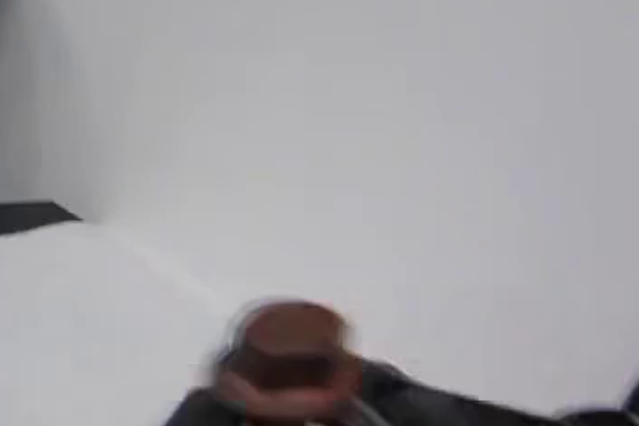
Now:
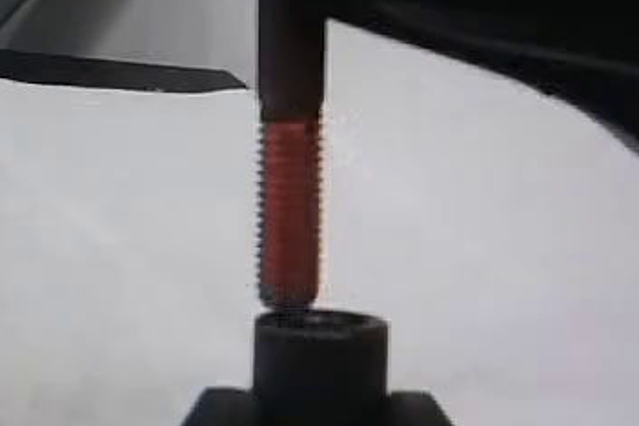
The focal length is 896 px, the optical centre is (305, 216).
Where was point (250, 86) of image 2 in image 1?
[82, 214]
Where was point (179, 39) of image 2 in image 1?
[1, 169]
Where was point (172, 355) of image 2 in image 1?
out of view
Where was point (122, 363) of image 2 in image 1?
out of view
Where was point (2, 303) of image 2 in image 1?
out of view
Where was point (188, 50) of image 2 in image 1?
[11, 179]
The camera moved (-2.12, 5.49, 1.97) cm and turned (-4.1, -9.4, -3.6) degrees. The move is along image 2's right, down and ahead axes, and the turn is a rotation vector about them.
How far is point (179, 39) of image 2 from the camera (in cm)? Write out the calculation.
Match in image 1: (1, 169)
Lens distortion: small
Without the rotation = (1, 169) rotated by (4.1, 9.4, 3.6) degrees = (161, 94)
Shift in y = 94 - 39 = 55 px
Pixels from centre = 94 - 216 = -122 px
Depth = (focal length × move down - pixels from centre × move ahead) / shift = (896 × 5.49 - (-122) × 1.97) / 55 = (4919.04 - (-240.34)) / 55 = 5159.38 / 55 = 93.8 cm
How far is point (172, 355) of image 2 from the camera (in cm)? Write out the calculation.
Match in image 1: out of view, so can't triangulate
Depth by eye ≈ 43.0 cm
